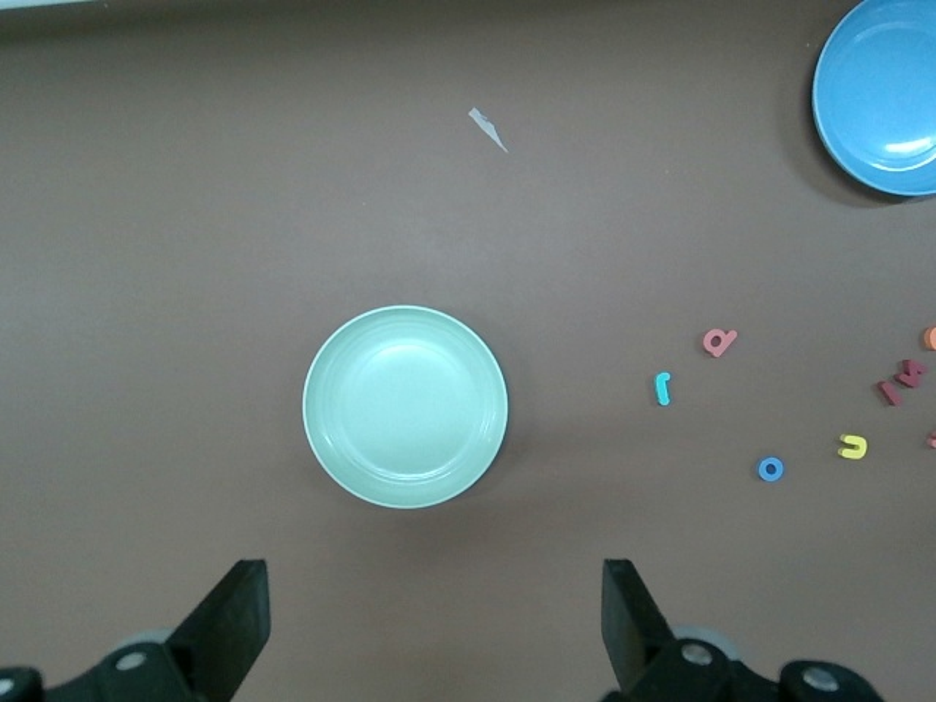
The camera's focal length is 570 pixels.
Query: Do you know how wide the green plate seen at (404, 408) is?
1) 37.5 centimetres
2) 19.8 centimetres
3) 133.9 centimetres
4) 70.8 centimetres
Result: 2) 19.8 centimetres
